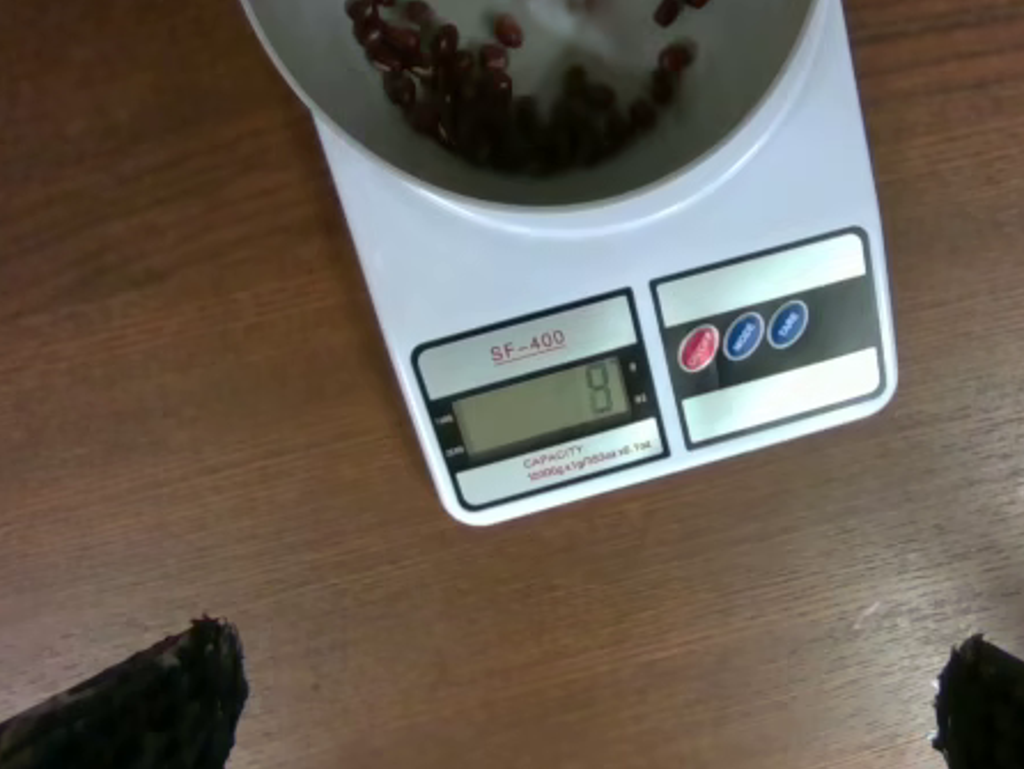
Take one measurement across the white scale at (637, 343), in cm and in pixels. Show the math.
Real span ≈ 15.1 cm
Opposite edges: (382, 330), (875, 208)
Span in pixels = √((875 − 382)² + (330 − 208)²) = 508 px
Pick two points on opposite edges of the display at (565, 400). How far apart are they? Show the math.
Real span ≈ 5.1 cm
Opposite edges: (462, 431), (623, 384)
Span in pixels = √((623 − 462)² + (431 − 384)²) = 168 px
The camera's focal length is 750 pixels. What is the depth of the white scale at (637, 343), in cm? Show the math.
Distance = focal length × real span ÷ span in pixels = 750 × 15.1 ÷ 508 = 22.3 cm
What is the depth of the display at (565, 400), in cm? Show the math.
Distance = focal length × real span ÷ span in pixels = 750 × 5.1 ÷ 168 = 22.8 cm
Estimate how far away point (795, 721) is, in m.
0.279
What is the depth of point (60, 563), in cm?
24.1
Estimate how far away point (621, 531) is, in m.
0.258
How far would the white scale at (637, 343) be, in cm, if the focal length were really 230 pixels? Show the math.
Distance = focal length × real span ÷ span in pixels = 230 × 15.1 ÷ 508 = 6.8 cm
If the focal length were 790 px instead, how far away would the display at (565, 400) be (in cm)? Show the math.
Distance = focal length × real span ÷ span in pixels = 790 × 5.1 ÷ 168 = 24.0 cm
